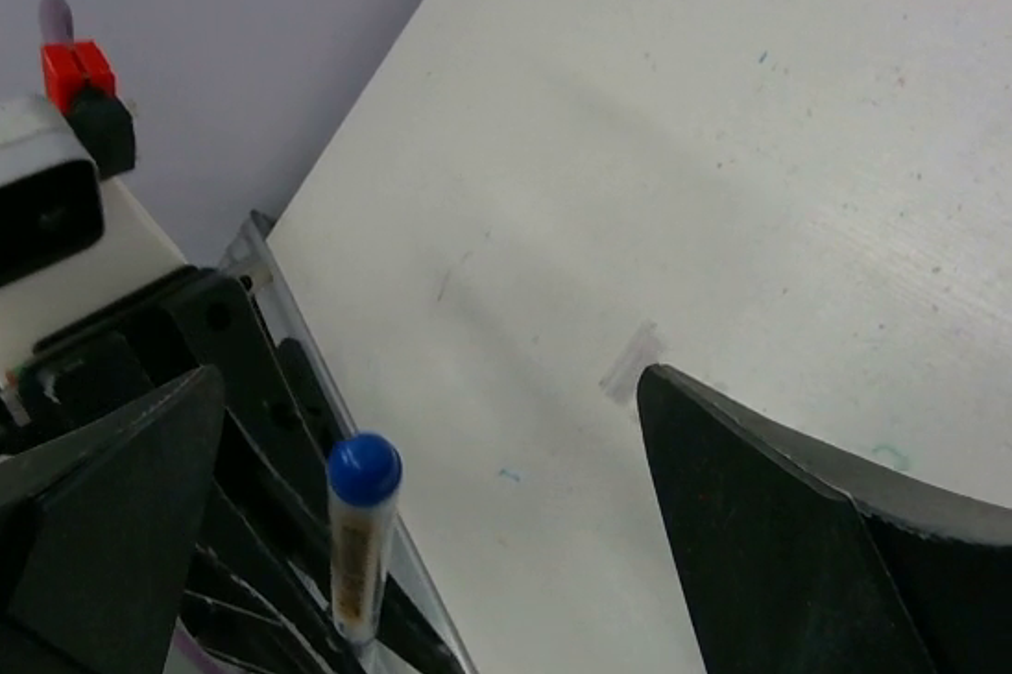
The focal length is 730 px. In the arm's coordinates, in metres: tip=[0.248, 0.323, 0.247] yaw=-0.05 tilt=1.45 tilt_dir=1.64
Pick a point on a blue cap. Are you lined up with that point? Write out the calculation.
Blue cap: pixel (366, 469)
Spot straight below the gripper: (838, 506)
Gap right in the image ≈ 0.004 m
Gap up in the image ≈ -0.029 m, after correcting for the viewing angle (in raw pixels, the point is above the landing spot)
Image right, in the arm's axes = (cos(yaw), sin(yaw)) = (cos(-0.05), sin(-0.05)) = (0.999, -0.050)
Image up, in the arm's axes = (-sin(yaw), cos(yaw)) = (0.050, 0.999)
Move = gap right * image right + gap up * image up = 0.004 * (0.999, -0.050) + (-0.029) * (0.050, 0.999) = (0.003, -0.029) m
New position = tip + move = (0.248, 0.323) + (0.003, -0.029) = (0.251, 0.294) m
Distance to move = sqrt(0.003^2 + (-0.029)^2) = 0.029 m
Lined up (within 0.02 m)? 0.029 >= 0.02, so no
